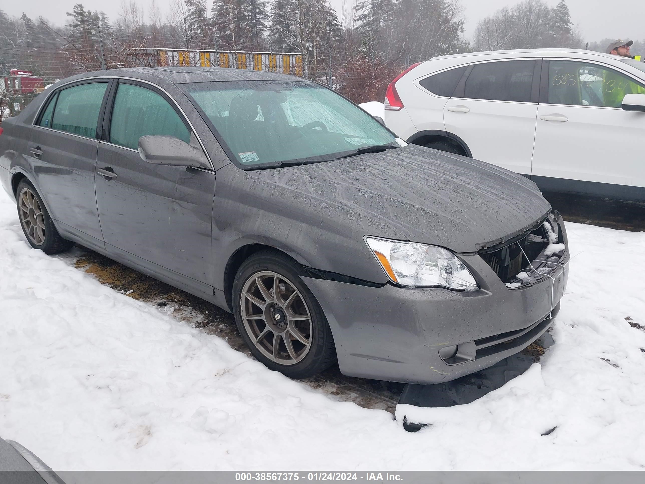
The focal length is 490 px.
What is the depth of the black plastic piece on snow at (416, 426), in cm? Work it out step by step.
Endpoints: (403, 417), (427, 426)
True span ≈ 11.9 cm
Span in the image = √((427 - 403)² + (426 - 417)²) = 26 px
Depth = focal length · true span / span in the image = 490 · 11.9 / 26 = 224.3 cm
